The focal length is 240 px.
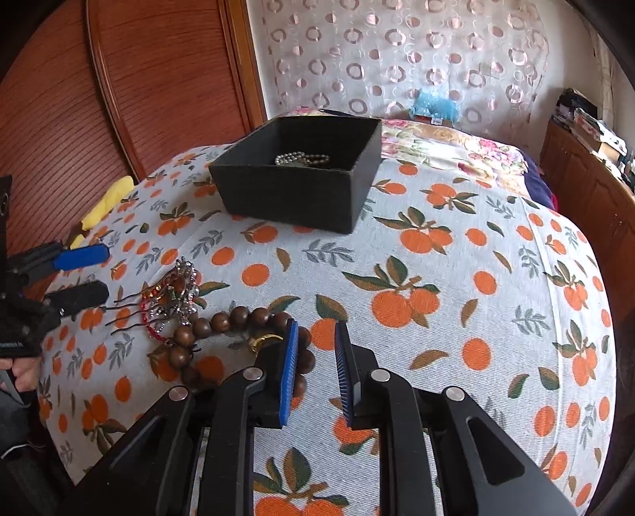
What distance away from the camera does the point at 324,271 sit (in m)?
0.170

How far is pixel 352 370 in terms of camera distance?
0.082 metres

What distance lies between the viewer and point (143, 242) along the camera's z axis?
223mm

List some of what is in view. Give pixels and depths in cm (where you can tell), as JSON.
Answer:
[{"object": "floral quilt", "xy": [437, 143], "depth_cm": 93.0}, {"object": "black open box", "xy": [294, 191], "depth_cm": 17.4}, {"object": "bracelet", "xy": [238, 318]}, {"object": "wooden sliding door", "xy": [119, 99]}, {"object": "silver bead chain", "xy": [302, 159]}]

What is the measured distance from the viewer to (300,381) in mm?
118

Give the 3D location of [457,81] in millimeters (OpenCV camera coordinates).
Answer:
(1046, -1379, 1182)

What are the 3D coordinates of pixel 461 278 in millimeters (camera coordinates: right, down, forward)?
(103, 8, 152)

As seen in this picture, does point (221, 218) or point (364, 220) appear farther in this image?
point (221, 218)

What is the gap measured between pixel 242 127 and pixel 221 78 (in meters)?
0.326

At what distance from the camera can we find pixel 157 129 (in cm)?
70.5

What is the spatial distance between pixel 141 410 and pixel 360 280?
0.179 metres

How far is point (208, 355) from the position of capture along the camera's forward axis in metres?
0.138

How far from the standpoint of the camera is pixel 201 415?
5.9 centimetres

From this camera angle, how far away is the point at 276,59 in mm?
1527

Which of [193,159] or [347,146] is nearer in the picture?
[347,146]

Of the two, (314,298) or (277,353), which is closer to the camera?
(277,353)

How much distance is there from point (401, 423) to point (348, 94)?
2158 millimetres

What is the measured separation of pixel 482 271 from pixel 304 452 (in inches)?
6.63
